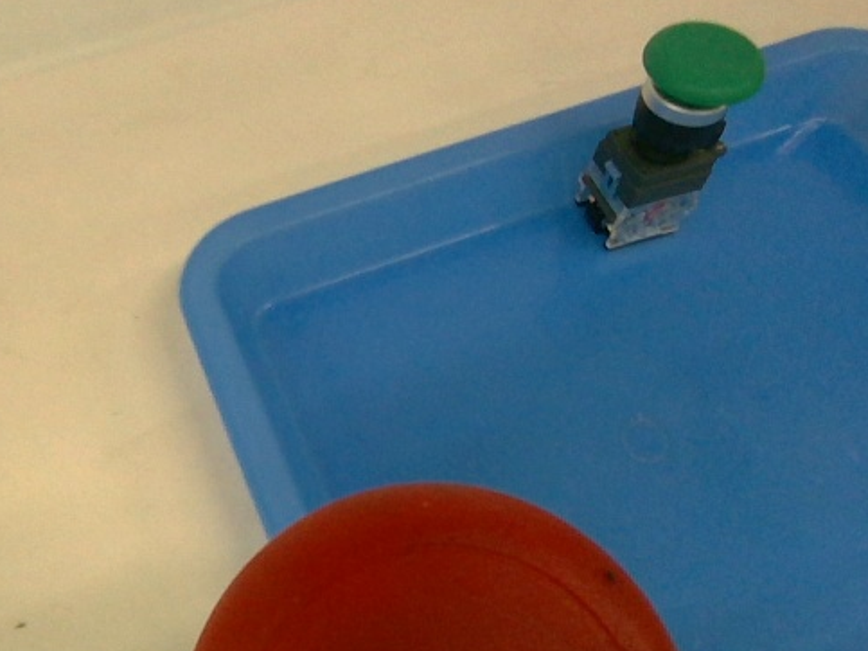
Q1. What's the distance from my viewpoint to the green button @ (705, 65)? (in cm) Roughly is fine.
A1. Roughly 23 centimeters.

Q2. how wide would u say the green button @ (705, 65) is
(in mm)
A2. Roughly 37 millimeters.

